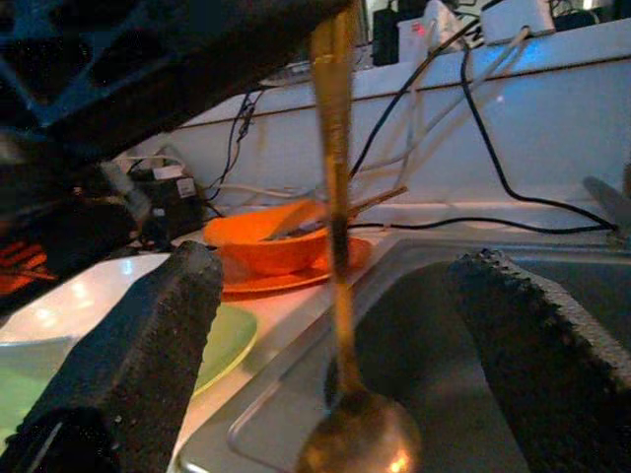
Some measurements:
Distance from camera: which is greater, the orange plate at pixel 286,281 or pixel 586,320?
The orange plate at pixel 286,281
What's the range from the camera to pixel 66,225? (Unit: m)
0.07m
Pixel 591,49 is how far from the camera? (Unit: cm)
42cm
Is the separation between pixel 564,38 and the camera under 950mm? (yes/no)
Yes
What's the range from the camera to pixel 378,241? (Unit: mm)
553mm
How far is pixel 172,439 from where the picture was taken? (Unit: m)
0.07m
